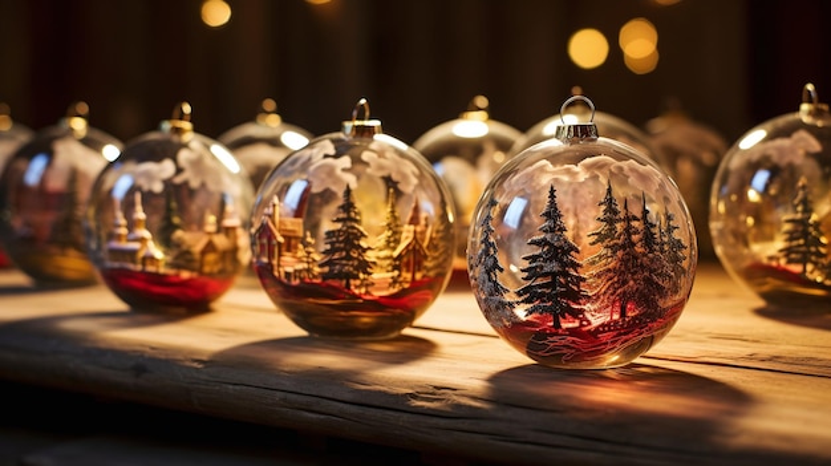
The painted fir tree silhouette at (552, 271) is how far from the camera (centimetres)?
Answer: Looking through the camera, the painted fir tree silhouette at (552, 271) is about 56.9 centimetres away.
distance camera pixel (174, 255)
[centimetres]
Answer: Pixel (174, 255) sits 72.3 centimetres from the camera.
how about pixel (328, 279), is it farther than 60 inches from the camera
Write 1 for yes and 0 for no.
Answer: 0
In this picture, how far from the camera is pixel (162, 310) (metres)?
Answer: Looking through the camera, pixel (162, 310) is about 0.751 metres away.
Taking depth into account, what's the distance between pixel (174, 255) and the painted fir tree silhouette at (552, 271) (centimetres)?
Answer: The real-world distance between pixel (174, 255) and the painted fir tree silhouette at (552, 271) is approximately 21.8 centimetres.
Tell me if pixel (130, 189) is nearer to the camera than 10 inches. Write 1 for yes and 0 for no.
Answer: 0
